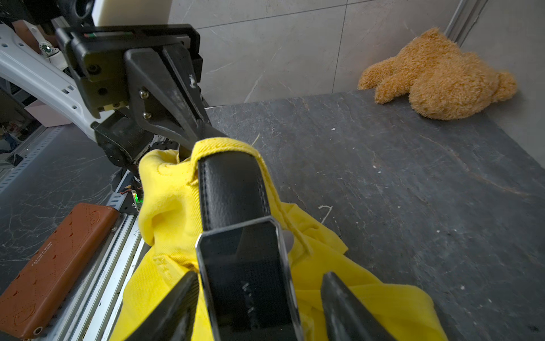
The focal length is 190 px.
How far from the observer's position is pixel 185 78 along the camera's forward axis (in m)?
0.15

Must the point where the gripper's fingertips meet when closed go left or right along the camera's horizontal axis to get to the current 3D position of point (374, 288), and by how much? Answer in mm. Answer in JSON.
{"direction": "right", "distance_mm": 129}

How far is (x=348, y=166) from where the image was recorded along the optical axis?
392 millimetres

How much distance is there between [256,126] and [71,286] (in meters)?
0.46

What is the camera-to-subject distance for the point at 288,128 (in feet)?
1.60

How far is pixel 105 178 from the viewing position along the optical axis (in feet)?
1.54

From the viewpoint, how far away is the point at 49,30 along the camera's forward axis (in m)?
0.19

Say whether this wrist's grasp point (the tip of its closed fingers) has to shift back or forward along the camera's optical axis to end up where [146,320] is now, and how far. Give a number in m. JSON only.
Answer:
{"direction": "back", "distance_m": 0.030}

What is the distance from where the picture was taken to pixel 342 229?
31.8cm

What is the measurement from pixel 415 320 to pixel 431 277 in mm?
94

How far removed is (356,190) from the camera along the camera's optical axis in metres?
0.36

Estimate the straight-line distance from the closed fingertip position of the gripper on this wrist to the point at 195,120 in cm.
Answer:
11.6

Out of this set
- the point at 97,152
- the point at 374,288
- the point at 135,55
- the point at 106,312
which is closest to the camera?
the point at 135,55

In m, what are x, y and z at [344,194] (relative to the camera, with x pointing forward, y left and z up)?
(0.357, -0.153, -0.041)

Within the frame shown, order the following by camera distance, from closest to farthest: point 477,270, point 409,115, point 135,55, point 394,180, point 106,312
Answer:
1. point 135,55
2. point 477,270
3. point 106,312
4. point 394,180
5. point 409,115

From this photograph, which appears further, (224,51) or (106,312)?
(224,51)

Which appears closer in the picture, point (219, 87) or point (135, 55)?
point (135, 55)

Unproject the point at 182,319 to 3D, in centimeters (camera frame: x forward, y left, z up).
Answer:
(7.7, 3.2, -5.6)

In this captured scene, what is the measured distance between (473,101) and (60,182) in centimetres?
93.1

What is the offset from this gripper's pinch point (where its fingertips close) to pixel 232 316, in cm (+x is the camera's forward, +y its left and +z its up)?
(-1.2, 1.4, -0.9)

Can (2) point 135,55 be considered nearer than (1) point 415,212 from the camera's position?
Yes

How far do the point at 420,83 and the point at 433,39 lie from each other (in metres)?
0.12

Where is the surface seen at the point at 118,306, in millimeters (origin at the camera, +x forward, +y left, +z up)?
(295, 223, -197)

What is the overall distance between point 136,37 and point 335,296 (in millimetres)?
205

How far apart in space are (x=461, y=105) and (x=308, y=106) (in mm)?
305

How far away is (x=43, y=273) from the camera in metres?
0.31

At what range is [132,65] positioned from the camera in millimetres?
136
